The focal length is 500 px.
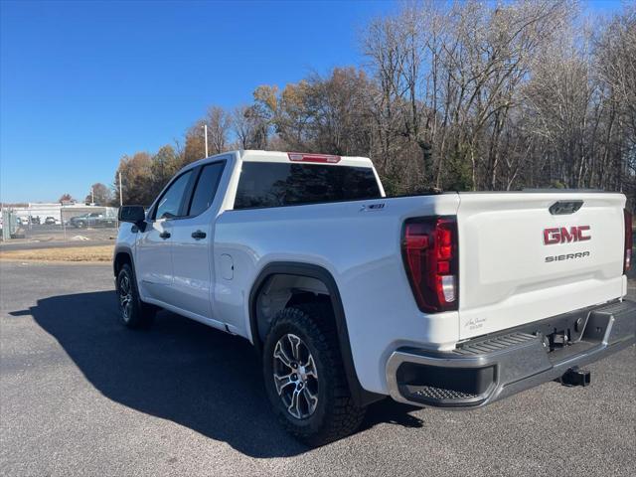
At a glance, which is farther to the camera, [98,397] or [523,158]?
[523,158]

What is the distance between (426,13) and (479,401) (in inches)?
1057

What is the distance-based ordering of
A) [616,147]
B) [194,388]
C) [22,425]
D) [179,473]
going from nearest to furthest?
[179,473], [22,425], [194,388], [616,147]

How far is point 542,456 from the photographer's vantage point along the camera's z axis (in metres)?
3.08

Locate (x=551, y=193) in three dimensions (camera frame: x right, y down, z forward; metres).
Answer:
(1.37, -0.27, 2.92)

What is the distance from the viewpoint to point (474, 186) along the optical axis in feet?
87.0

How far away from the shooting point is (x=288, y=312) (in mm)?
3373

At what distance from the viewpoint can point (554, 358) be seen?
9.57 feet

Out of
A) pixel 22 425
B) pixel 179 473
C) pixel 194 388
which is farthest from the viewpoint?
pixel 194 388

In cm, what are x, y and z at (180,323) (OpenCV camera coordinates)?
(-193, 119, 698)

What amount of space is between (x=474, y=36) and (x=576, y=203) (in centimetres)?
2413

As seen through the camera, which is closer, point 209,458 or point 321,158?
point 209,458

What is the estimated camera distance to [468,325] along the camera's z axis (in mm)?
2553

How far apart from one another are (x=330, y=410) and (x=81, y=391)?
102 inches

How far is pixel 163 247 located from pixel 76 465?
8.47 ft

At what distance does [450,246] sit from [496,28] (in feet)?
80.8

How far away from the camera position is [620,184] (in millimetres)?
27453

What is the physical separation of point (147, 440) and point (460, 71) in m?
25.6

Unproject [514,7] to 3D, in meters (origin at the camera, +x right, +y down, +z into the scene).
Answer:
(9.20, -10.83, 23.30)

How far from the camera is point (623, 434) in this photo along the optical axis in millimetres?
3359

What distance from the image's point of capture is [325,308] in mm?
3330

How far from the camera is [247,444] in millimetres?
3342

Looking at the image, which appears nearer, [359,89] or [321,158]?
[321,158]
